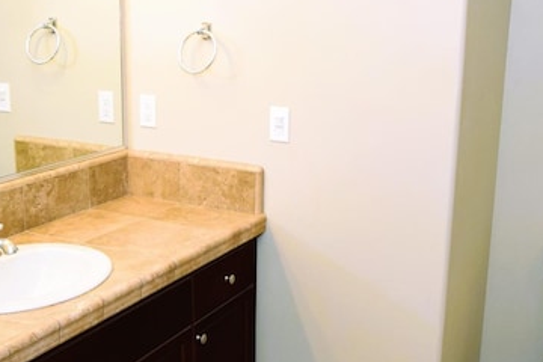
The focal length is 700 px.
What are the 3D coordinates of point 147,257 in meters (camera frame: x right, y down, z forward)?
(-0.35, 0.22, 1.99)

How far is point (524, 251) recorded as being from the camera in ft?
9.17

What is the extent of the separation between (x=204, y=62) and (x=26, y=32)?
1.90ft

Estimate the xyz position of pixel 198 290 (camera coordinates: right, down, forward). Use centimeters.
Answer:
(-22, 33, 214)

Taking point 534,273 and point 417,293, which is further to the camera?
point 534,273

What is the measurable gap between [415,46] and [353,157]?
41 centimetres

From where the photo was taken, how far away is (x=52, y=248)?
2056 millimetres

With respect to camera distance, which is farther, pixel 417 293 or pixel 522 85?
pixel 522 85

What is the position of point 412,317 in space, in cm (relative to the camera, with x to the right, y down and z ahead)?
(46, 45, 227)

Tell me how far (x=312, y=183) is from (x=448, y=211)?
1.52ft

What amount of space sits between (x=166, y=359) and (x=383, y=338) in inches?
29.2

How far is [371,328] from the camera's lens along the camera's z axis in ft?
7.70

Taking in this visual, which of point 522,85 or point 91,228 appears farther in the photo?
point 522,85

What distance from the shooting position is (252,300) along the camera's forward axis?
2488mm

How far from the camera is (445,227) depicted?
216cm

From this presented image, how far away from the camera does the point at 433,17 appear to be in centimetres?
207

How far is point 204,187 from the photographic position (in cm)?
250

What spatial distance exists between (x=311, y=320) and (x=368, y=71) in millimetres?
891

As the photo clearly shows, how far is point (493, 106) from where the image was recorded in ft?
8.42

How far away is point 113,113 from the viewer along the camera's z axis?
257 cm

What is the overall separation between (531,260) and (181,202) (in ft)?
4.66
